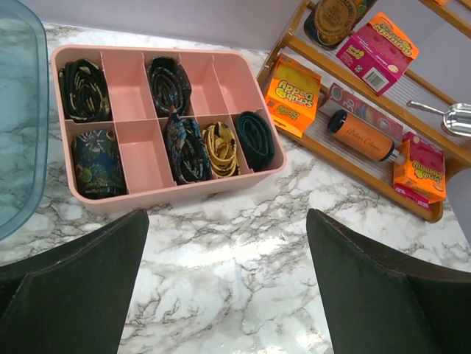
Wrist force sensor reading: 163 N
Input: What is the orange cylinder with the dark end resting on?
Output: A wooden rack
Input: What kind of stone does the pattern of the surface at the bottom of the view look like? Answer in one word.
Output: Marble
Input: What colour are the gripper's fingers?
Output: Black
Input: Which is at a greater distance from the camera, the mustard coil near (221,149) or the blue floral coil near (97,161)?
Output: the mustard coil
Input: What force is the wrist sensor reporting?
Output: The wrist sensor is reporting a force of 163 N.
